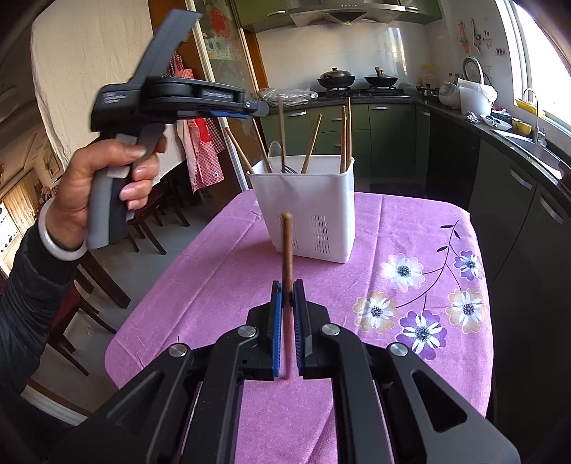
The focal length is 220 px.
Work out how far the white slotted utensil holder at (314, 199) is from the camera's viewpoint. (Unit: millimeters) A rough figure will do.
Approximately 276mm.
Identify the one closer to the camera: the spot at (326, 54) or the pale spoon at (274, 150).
The pale spoon at (274, 150).
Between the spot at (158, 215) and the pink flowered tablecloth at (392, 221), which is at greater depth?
The spot at (158, 215).
